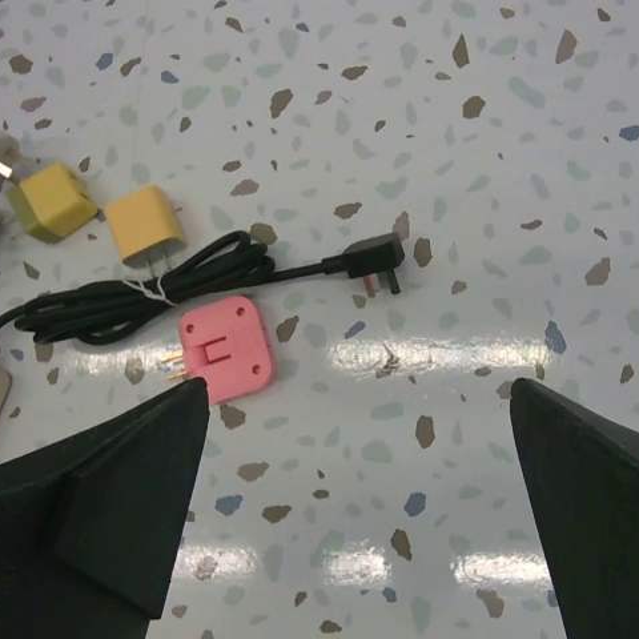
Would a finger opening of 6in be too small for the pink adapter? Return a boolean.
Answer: false
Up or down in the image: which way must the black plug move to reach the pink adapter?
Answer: down
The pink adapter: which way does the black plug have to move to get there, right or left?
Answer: left
